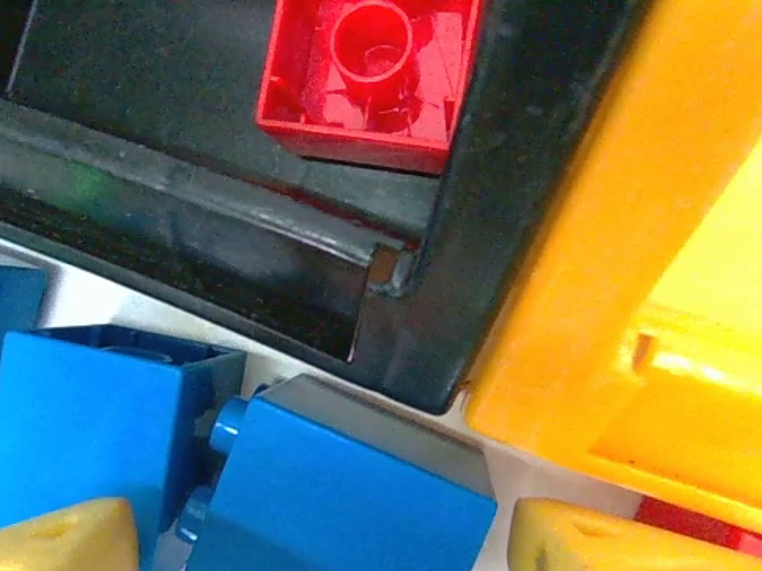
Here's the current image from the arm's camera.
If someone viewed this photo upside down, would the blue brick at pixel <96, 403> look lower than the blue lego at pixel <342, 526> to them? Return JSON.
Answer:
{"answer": "yes"}
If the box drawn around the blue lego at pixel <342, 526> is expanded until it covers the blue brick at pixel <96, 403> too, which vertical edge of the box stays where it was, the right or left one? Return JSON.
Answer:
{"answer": "right"}
